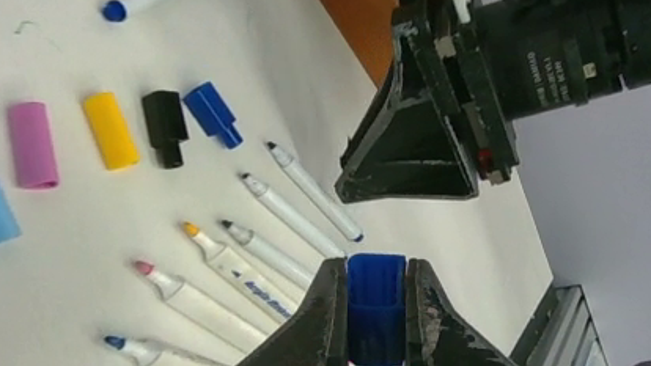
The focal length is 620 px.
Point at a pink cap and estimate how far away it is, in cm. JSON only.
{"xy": [27, 118], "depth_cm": 21.7}
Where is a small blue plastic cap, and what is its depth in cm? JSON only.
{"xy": [206, 102], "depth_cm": 29.0}
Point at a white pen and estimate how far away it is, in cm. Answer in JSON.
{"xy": [335, 212], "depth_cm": 36.9}
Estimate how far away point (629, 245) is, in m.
0.726
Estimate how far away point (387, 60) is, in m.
0.442
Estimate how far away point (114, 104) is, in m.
0.247
